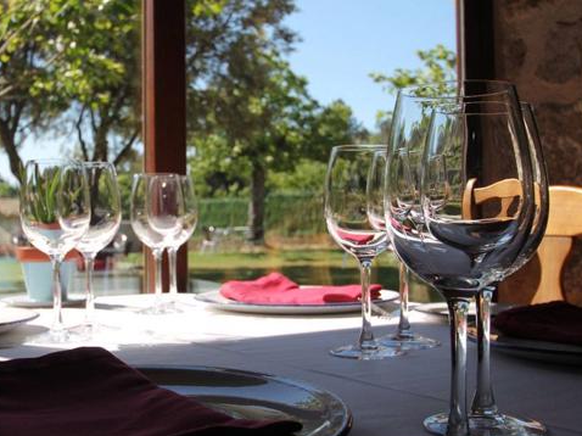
Query: What's the biggest dimension of the white dinner plate at (290, 308)?
Result: 0.26 metres or so.
Query: I'm curious how long the folded napkin at (290, 291) is.
Result: Around 0.21 metres, longest side.
Query: Straight-line distance, the folded napkin at (290, 291) to the white dinner plate at (290, 308)?
Result: About 0.10 metres.
Query: What's the depth to the white dinner plate at (290, 308)?
Result: It's roughly 1.50 metres from the lens.
